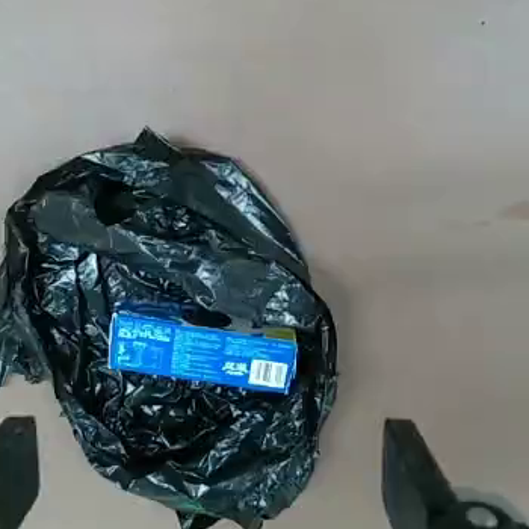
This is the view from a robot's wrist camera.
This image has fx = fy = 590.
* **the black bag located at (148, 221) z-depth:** 50.7cm
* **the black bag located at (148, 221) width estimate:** 36.9cm
